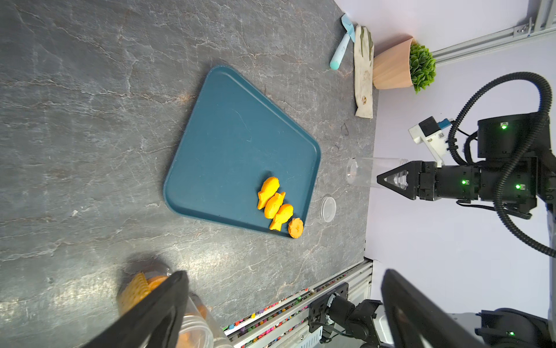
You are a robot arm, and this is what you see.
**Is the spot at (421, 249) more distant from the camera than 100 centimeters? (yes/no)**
no

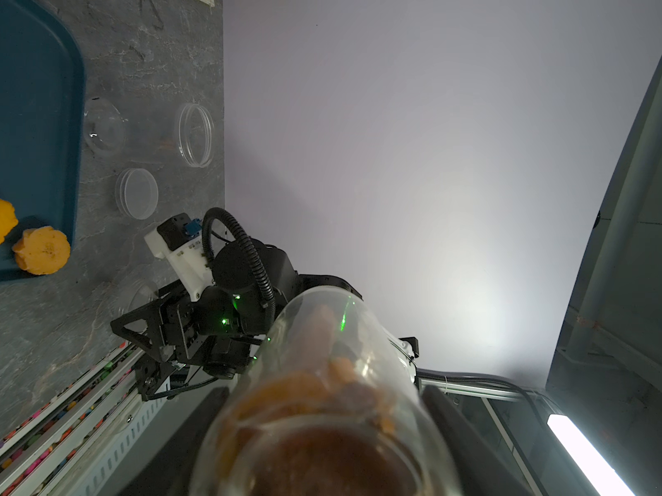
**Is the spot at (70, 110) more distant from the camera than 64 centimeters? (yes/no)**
no

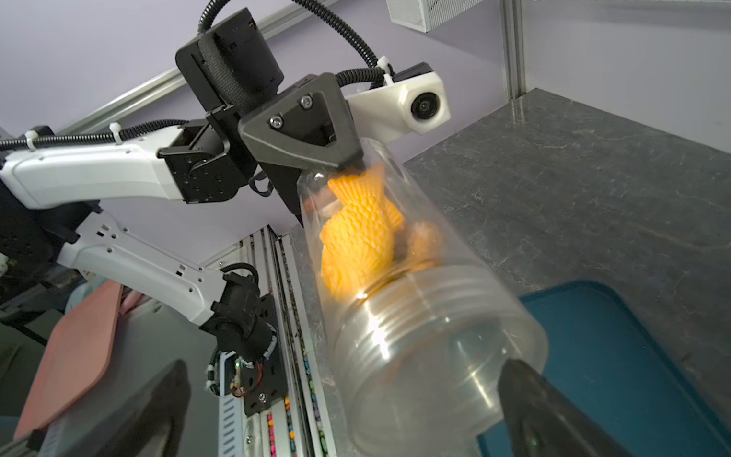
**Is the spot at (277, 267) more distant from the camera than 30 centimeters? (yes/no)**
yes

